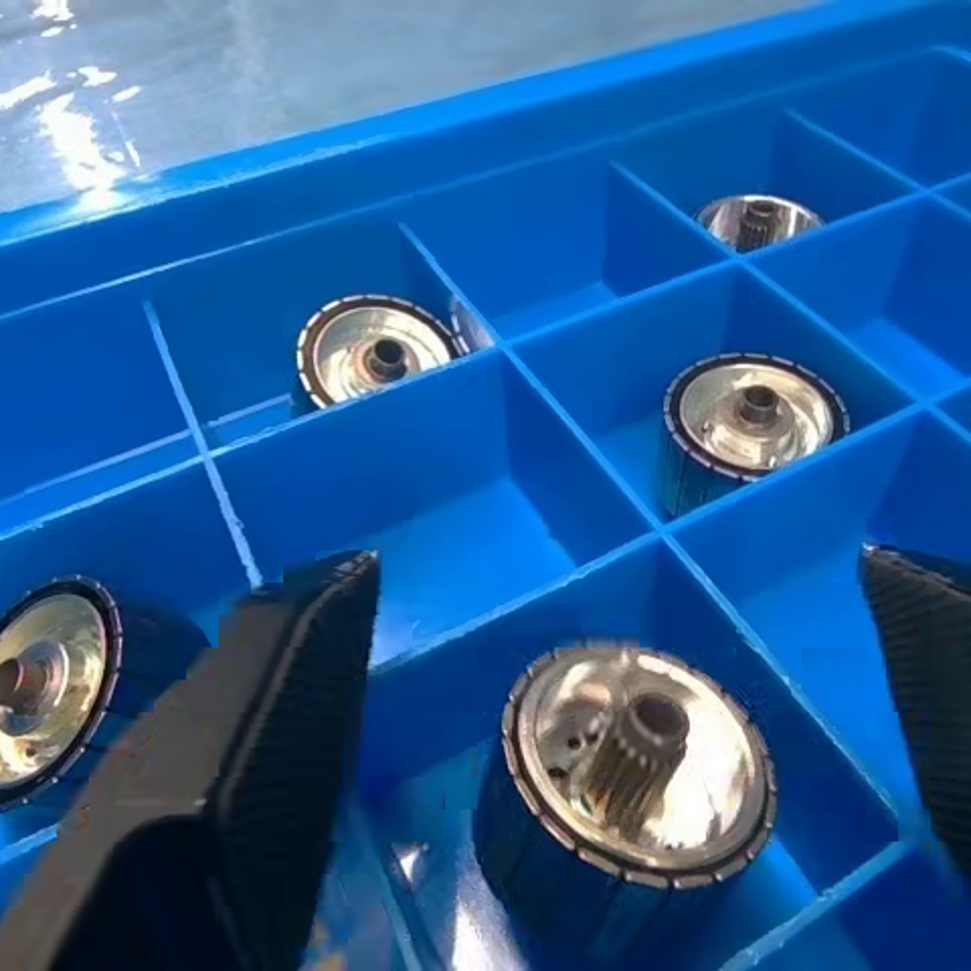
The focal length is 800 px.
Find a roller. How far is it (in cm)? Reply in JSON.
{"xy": [638, 779], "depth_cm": 9.9}
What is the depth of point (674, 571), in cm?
12.6
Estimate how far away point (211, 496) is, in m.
0.138
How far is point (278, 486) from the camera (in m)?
0.146
